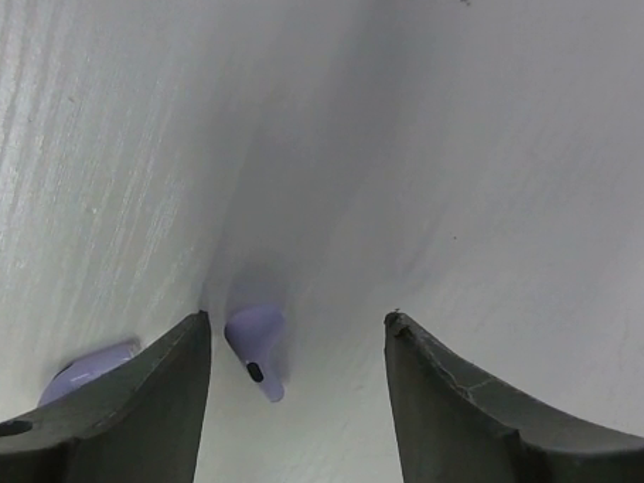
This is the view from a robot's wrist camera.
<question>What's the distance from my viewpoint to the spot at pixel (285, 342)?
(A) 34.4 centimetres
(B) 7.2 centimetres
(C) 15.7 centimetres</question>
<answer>C</answer>
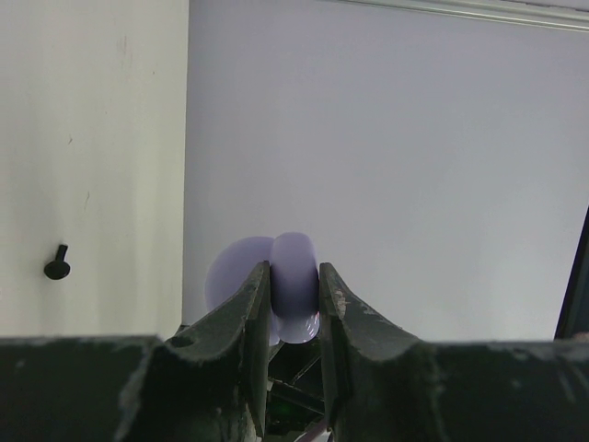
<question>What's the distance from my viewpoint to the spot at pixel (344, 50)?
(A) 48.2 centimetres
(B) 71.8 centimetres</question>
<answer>B</answer>
